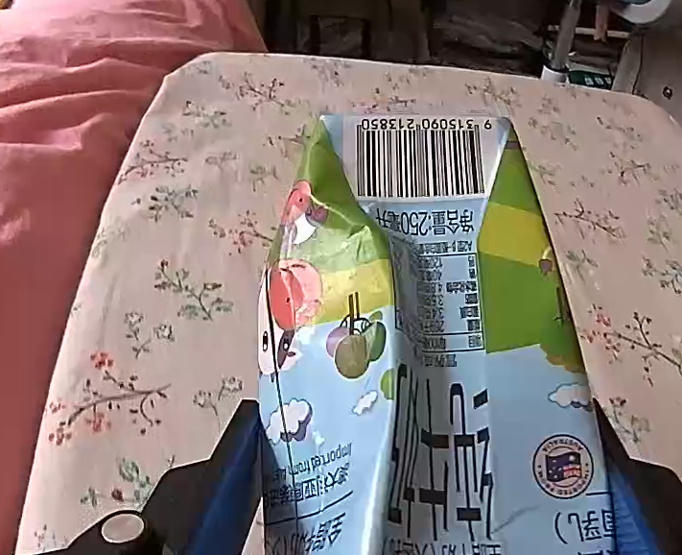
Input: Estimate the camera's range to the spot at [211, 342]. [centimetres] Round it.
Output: 27
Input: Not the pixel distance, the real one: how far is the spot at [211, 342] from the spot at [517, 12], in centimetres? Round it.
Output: 151
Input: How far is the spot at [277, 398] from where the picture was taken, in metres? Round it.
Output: 0.10
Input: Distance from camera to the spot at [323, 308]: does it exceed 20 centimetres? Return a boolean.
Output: False
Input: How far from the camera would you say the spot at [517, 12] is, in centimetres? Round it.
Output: 146
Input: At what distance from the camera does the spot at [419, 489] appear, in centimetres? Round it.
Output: 8
